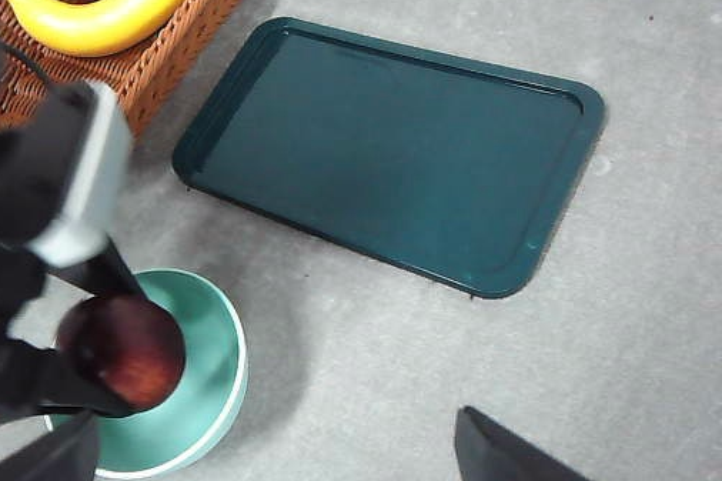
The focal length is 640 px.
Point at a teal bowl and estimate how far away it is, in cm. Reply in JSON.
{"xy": [161, 440], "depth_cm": 36.1}
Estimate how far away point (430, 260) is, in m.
0.40
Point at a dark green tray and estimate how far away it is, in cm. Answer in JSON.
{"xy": [434, 163], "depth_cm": 42.6}
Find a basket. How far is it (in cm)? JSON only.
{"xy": [143, 73], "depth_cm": 44.8}
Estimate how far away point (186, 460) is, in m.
0.33
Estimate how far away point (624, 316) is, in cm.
35.7
